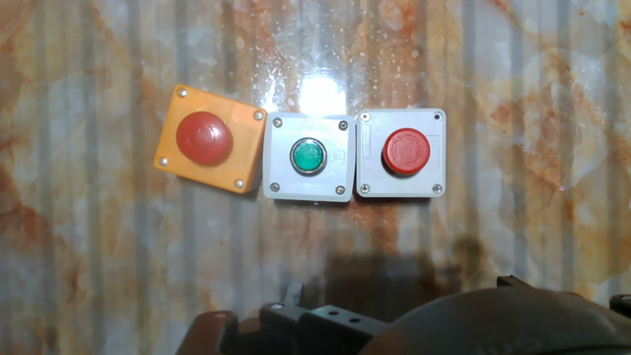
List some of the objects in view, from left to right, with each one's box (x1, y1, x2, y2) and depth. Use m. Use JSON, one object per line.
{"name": "orange push button box", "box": [154, 85, 267, 193], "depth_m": 0.344}
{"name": "white red button box", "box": [356, 108, 447, 197], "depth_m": 0.337}

